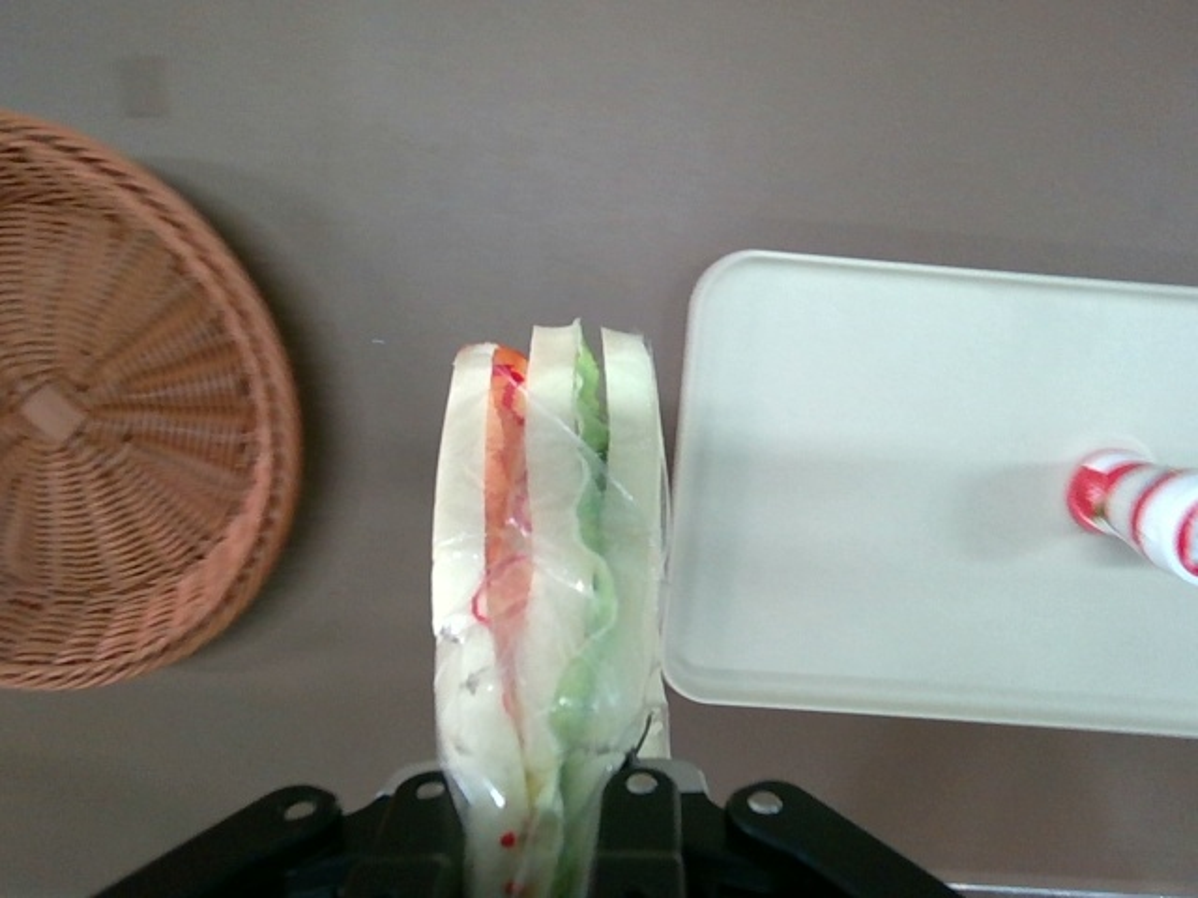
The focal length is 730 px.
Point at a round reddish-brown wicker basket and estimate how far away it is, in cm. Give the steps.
Pixel: (152, 420)
Edges: (149, 176), (149, 668)
Apparent span = 668 - 176 = 492 px
True span: about 25.0 cm
Distance = focal length * true span / apparent span = 730 * 25.0 / 492 = 37.1 cm
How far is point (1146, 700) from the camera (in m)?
0.448
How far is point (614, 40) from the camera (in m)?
0.372
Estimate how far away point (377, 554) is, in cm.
42.9
